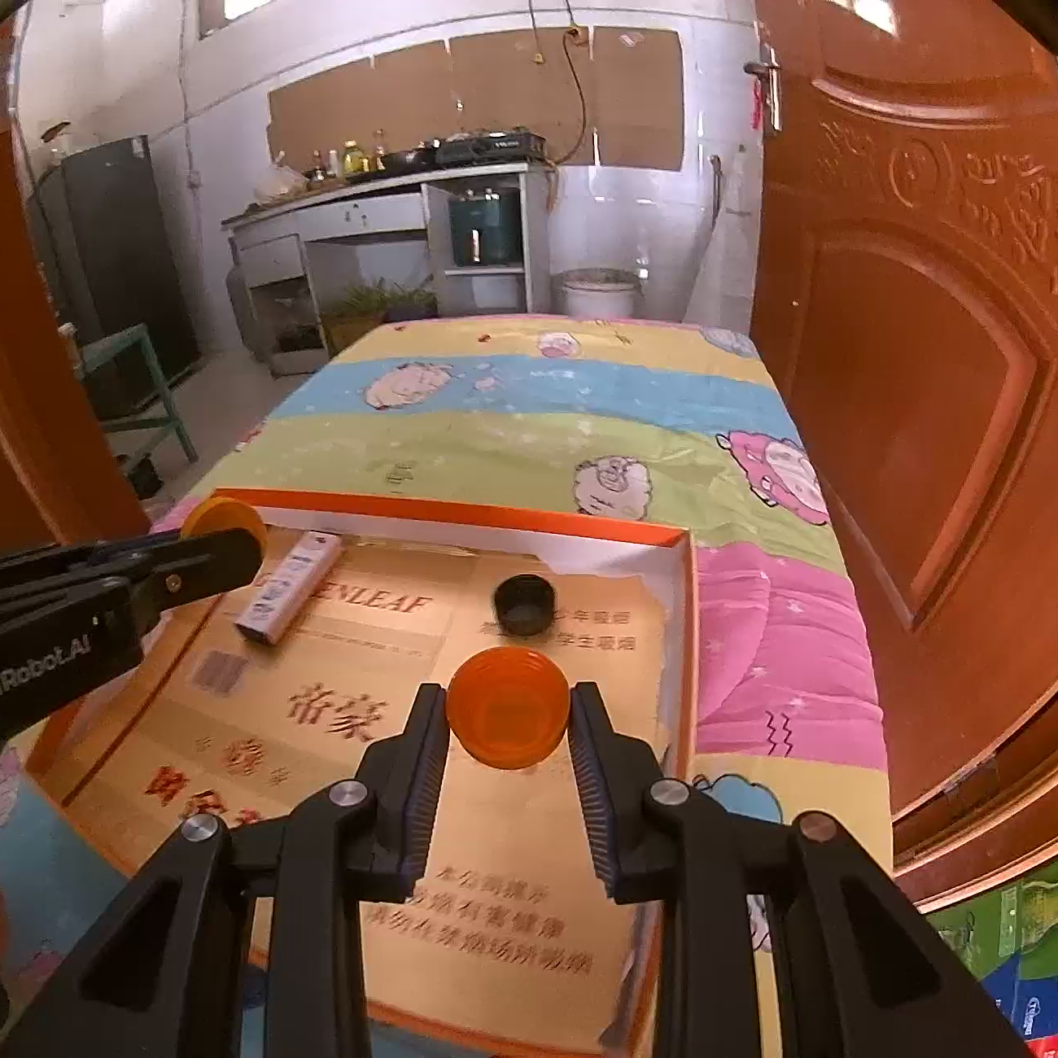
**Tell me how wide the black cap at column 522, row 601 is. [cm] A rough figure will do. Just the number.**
3

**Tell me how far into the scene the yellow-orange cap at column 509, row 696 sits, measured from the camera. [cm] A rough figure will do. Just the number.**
12

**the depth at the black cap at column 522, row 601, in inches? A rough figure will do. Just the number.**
9

